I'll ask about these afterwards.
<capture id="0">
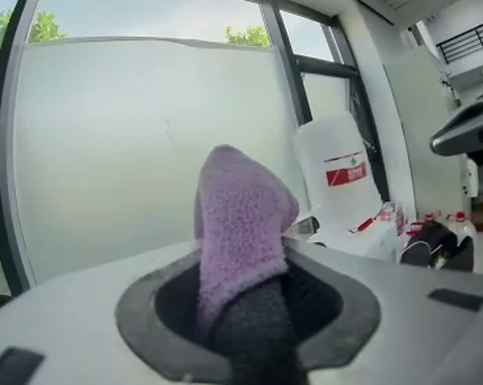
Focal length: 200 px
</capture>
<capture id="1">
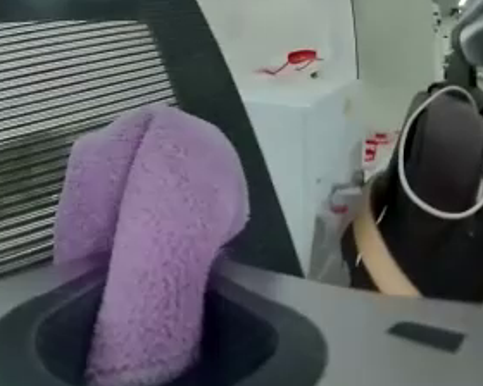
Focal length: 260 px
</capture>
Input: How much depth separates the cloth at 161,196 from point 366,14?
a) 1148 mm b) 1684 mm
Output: a
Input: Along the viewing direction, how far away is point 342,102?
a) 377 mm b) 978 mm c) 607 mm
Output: a
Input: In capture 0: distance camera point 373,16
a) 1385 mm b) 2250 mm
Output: a
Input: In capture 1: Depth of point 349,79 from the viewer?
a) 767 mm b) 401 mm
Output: b
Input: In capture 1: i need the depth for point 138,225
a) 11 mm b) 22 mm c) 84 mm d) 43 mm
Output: c
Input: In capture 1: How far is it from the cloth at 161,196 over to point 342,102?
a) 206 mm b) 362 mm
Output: b
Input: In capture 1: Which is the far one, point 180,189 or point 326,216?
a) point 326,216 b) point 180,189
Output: a
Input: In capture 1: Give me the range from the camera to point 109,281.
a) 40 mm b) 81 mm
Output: b
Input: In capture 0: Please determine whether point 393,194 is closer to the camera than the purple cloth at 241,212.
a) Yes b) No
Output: b
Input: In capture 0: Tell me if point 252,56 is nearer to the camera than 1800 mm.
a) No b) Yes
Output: b
